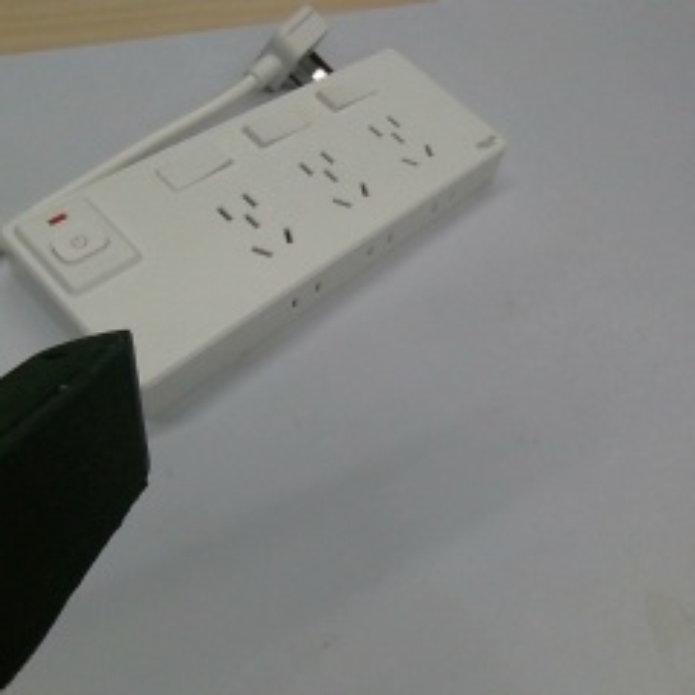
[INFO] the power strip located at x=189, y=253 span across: 8.8 cm
